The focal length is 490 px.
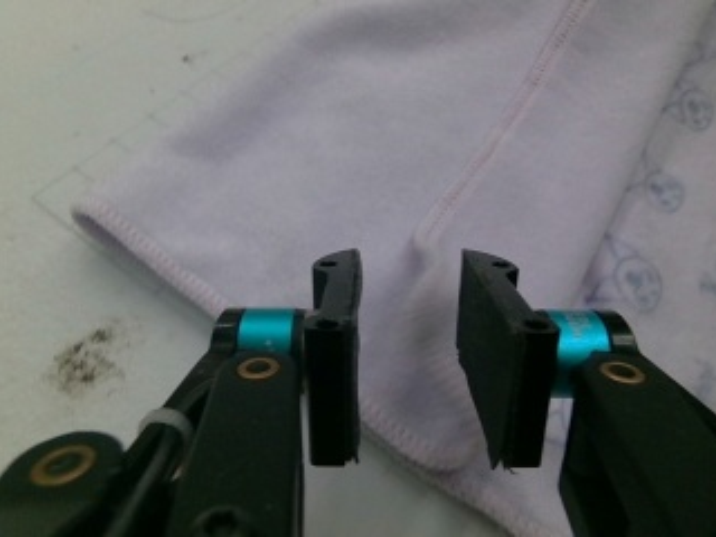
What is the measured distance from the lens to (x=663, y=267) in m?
0.171

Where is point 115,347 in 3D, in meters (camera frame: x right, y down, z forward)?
(-0.077, 0.025, 0.154)

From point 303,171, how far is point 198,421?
0.429 feet

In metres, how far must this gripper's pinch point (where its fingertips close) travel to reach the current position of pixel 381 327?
0.036

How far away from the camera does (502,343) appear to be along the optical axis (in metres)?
0.080

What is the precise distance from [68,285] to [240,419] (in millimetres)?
135

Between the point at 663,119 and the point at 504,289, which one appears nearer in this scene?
the point at 504,289

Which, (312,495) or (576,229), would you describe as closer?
(312,495)

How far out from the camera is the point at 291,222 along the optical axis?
0.174m

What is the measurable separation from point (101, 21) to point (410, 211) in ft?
0.660

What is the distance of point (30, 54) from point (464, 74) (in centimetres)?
20.8

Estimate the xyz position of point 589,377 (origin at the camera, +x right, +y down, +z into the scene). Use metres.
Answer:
(0.034, 0.016, 0.070)

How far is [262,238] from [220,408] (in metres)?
0.111

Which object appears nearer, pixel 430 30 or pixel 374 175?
pixel 374 175

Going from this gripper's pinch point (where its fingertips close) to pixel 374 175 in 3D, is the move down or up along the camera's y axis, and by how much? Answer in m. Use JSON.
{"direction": "up", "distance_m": 0.043}

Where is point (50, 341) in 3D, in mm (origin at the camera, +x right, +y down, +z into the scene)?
(-98, 23, 155)

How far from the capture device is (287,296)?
15.8 centimetres

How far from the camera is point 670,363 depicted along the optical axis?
0.153 meters

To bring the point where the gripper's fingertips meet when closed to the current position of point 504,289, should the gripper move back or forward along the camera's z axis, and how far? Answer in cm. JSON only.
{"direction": "back", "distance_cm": 2.4}

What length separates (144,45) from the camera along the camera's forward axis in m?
0.241

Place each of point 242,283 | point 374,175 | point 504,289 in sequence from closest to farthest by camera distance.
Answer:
point 504,289 < point 242,283 < point 374,175

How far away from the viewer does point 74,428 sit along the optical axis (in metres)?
0.140

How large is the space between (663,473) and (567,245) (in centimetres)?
12.6

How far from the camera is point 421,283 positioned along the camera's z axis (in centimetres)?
15.6

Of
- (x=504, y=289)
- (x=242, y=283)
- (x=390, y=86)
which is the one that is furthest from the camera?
(x=390, y=86)

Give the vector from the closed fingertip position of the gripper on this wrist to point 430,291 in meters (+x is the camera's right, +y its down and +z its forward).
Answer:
(0.012, 0.000, 0.039)

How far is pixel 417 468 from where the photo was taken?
11.9cm
